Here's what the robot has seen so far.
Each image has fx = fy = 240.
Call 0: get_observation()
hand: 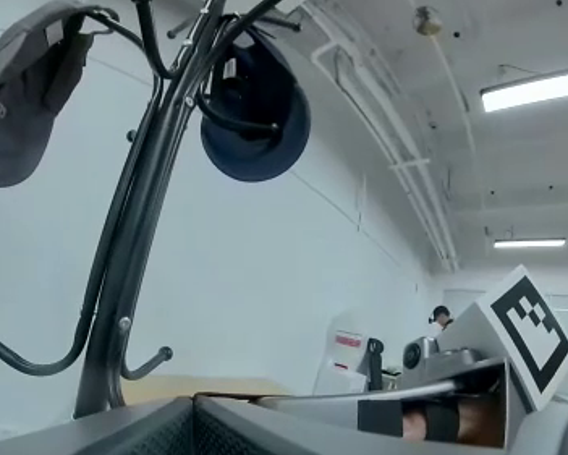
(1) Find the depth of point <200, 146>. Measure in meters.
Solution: Approximately 1.30 m.
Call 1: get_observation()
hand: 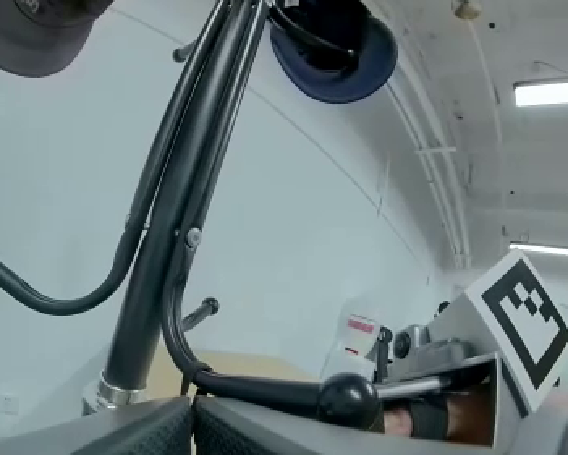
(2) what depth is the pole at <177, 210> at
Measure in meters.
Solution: Approximately 0.15 m.
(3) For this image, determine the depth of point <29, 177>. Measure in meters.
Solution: Approximately 0.58 m.
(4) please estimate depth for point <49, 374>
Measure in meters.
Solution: Approximately 0.55 m.
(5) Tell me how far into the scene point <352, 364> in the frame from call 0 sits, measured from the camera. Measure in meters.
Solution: Approximately 1.87 m.
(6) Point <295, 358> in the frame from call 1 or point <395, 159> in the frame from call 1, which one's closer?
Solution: Point <295, 358> in the frame from call 1.
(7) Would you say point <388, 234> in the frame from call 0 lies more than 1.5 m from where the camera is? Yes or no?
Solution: Yes.
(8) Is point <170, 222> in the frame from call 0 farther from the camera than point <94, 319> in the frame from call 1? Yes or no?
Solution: Yes.
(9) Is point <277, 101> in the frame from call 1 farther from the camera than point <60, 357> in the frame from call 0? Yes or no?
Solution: Yes.
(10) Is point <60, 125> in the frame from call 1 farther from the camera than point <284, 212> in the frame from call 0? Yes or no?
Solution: No.
